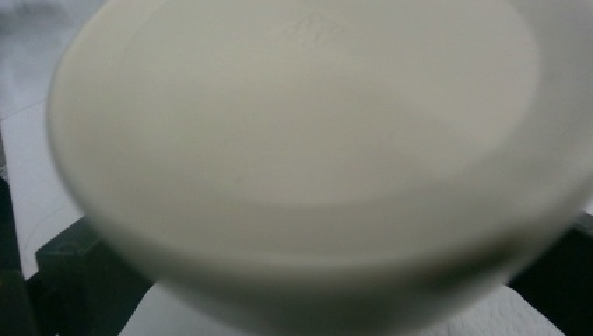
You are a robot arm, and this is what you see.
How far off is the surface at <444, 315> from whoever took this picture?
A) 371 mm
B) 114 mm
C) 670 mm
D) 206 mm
B
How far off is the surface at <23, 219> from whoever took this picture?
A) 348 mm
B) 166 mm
B
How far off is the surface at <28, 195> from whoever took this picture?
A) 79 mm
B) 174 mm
B
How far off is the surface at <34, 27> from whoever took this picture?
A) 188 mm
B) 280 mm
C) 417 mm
B
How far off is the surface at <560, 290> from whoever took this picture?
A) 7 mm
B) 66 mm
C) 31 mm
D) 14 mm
B
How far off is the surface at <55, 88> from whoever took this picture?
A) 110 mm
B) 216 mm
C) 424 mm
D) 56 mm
B
